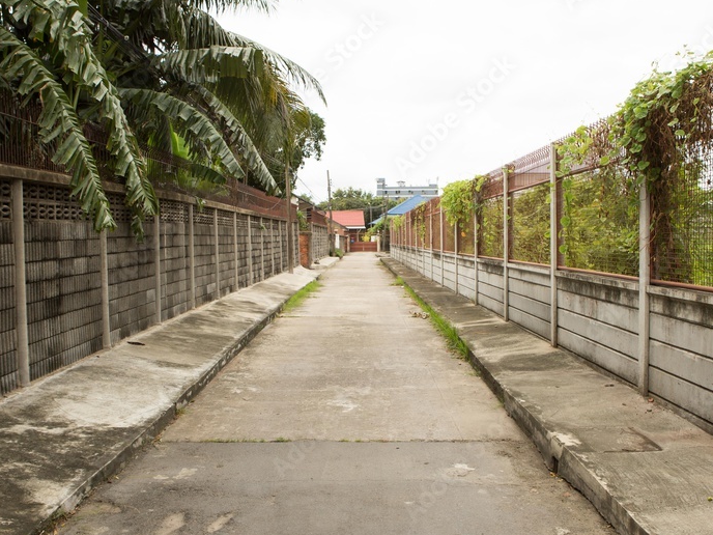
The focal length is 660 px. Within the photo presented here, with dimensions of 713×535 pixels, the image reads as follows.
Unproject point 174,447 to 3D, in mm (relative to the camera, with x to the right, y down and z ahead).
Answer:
(-1502, 1491, 5501)

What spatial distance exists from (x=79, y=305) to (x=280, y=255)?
57.7ft

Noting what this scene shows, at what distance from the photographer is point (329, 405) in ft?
22.1

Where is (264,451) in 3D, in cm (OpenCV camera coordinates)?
(-73, 148, 529)

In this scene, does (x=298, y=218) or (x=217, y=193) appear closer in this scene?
(x=217, y=193)

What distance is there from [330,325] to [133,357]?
5.49 m

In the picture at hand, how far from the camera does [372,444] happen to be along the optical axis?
544 cm

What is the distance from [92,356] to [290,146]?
288 inches

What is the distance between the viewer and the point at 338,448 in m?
5.34

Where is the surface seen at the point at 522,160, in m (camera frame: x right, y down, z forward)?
(2.59, -1.67, 10.21)

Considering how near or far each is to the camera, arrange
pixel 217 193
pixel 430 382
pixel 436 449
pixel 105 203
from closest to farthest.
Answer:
pixel 436 449 < pixel 105 203 < pixel 430 382 < pixel 217 193

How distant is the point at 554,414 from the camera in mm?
5615

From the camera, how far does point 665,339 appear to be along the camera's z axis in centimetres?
553

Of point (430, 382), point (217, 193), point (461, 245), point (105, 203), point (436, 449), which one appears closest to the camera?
point (436, 449)

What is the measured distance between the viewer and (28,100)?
6379 millimetres

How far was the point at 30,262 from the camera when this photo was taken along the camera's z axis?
6.42 meters

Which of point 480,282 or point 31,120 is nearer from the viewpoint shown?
point 31,120

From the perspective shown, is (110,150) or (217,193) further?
(217,193)

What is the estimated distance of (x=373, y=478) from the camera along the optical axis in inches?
182

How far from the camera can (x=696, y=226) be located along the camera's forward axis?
5.15m

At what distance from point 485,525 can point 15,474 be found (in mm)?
3044

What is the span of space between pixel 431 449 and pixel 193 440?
2.04 meters

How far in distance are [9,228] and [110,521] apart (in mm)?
3239
